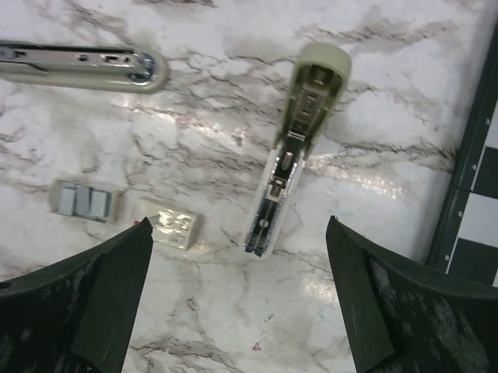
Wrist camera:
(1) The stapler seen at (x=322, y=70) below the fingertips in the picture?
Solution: no
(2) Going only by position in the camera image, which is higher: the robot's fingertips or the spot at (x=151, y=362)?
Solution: the robot's fingertips
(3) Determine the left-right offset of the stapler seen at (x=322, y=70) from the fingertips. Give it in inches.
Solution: 1.7 right
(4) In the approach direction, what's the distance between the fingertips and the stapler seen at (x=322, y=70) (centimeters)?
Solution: 6.3
